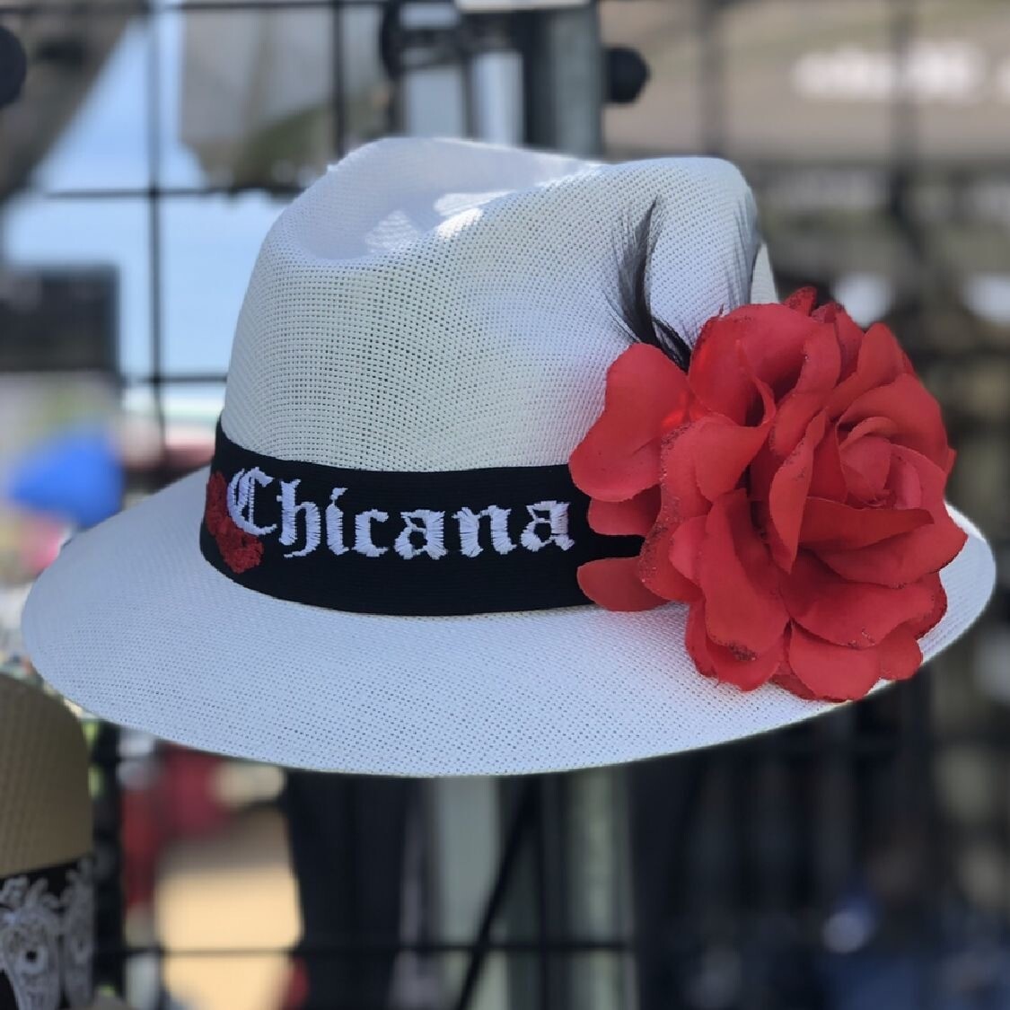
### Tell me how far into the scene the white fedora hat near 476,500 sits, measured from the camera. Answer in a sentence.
The white fedora hat near 476,500 is at a depth of 0.541 m.

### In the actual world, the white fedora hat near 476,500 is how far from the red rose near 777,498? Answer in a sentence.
The Euclidean distance from the white fedora hat near 476,500 to the red rose near 777,498 measures 0.096 m.

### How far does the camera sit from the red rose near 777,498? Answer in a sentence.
Measured from the camera, the red rose near 777,498 is 0.488 m away.

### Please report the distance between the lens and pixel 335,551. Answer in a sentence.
The scene depth at pixel 335,551 is 0.548 m.

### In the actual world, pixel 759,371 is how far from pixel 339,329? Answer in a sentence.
Between pixel 759,371 and pixel 339,329, the distance is 0.125 m.

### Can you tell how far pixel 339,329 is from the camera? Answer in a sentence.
From the lens, pixel 339,329 is about 0.550 m away.

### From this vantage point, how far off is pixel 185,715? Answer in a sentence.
From the lens, pixel 185,715 is about 0.539 m away.

